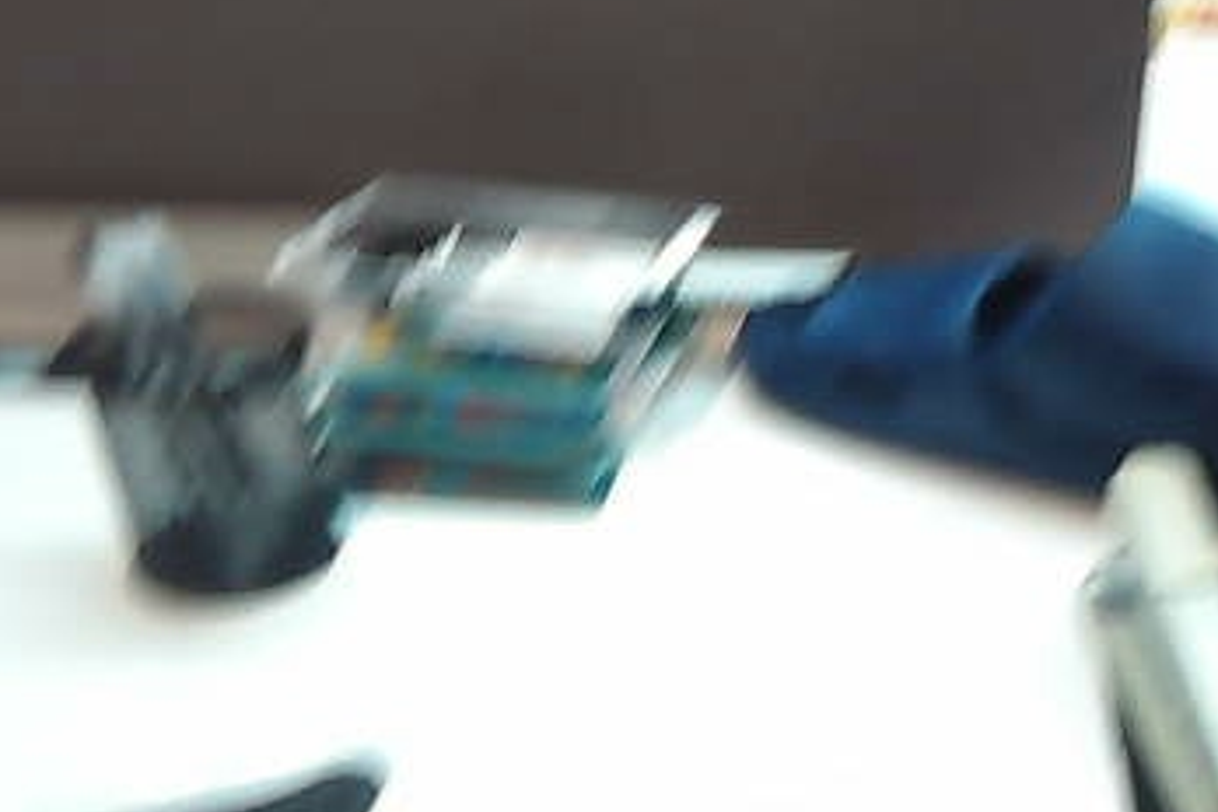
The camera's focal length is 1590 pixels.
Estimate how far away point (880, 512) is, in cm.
67.5
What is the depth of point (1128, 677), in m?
0.560
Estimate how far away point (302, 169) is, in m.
0.834
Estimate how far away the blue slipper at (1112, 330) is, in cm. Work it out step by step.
Physical span ≈ 12.0 cm
Opposite edges: (1073, 485), (1147, 197)
Span in the image = sqrt((1147 - 1073)^2 + (485 - 197)^2) = 297 px
Distance = focal length * physical span / span in the image = 1590 * 12.0 / 297 = 64.2 cm
